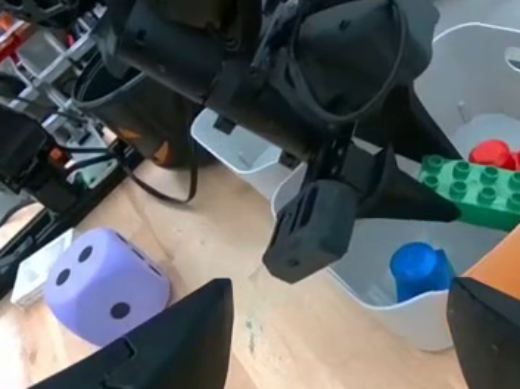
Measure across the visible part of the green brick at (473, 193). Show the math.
Physical size ≈ 3.4 cm
Opposite edges: (468, 222), (479, 166)
Apparent size = sqrt((479 - 468)^2 + (222 - 166)^2) = 57 px
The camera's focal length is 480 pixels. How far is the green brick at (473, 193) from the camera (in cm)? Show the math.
Distance from the camera = focal length * physical size / apparent size = 480 * 3.4 / 57 = 28.6 cm
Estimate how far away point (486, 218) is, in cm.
27.7
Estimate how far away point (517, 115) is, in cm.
35.2
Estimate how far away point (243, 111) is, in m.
0.233
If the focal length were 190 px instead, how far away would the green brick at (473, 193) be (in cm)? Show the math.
Distance from the camera = focal length * physical size / apparent size = 190 * 3.4 / 57 = 11.3 cm
